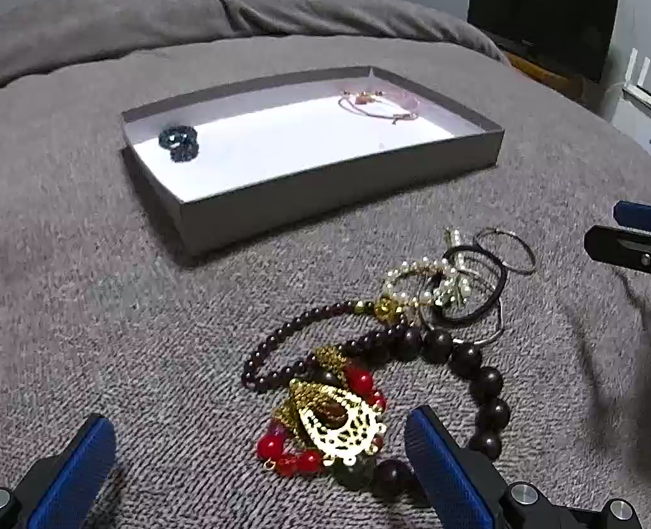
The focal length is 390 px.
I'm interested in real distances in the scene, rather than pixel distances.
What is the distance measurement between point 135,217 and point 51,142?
0.198 metres

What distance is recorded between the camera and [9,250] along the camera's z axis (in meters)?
0.199

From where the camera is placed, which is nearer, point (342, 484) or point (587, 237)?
point (342, 484)

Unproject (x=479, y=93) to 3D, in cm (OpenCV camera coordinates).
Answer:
(24.3, -26.5, 53.2)

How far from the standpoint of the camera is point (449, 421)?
0.146 meters

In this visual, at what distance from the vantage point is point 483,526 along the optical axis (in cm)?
6.3

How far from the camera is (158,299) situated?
0.597ft

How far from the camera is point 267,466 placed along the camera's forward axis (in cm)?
12.3

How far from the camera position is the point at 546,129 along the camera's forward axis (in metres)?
0.466

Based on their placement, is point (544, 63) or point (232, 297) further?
point (544, 63)

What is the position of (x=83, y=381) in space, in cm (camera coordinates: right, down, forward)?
(-10.2, 4.8, 13.8)

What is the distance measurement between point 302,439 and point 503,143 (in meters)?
0.383

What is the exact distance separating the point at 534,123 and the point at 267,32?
1.755ft

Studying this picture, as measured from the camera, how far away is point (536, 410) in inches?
6.08

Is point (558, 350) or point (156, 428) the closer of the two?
point (156, 428)

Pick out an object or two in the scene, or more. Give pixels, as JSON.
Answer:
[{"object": "dark bead bracelet", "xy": [484, 392]}]

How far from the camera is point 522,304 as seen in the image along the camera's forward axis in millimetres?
200

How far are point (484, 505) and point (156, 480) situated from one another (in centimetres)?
10.5
